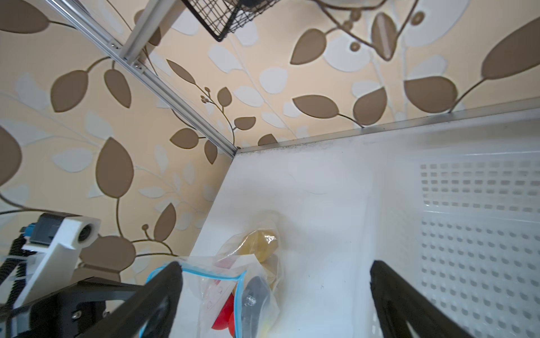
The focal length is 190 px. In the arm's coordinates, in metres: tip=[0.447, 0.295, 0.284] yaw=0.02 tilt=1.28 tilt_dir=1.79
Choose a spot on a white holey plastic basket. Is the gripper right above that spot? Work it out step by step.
White holey plastic basket: pixel (458, 227)
Spot straight below the gripper: (367, 315)
Error right in the picture ≈ 0.131 m
Error up in the picture ≈ 0.091 m
Picture right, in the arm's axes = (cos(yaw), sin(yaw)) = (cos(0.02), sin(0.02)) = (1.000, 0.020)
Picture up, in the arm's axes = (-sin(yaw), cos(yaw)) = (-0.020, 1.000)
Move = error right × picture right + error up × picture up = 0.131 × (1.000, 0.020) + 0.091 × (-0.020, 1.000) = (0.129, 0.094) m
Goal = tip + move = (0.447, 0.295) + (0.129, 0.094) = (0.576, 0.389) m
Distance to move = √(0.129² + 0.094²) = 0.160 m
Lined up (within 0.02 m)? 0.160 ≥ 0.02, so no
